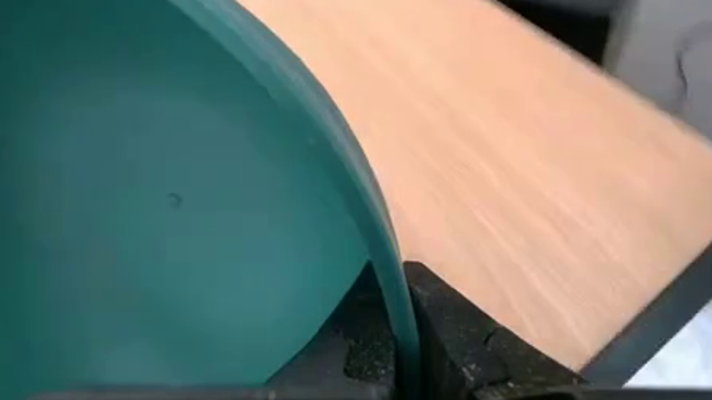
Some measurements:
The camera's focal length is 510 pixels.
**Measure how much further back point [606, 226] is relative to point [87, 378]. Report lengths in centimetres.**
Roughly 5.4 cm

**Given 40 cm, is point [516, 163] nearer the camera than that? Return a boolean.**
True

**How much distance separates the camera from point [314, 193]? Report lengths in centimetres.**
Roughly 10.8 cm

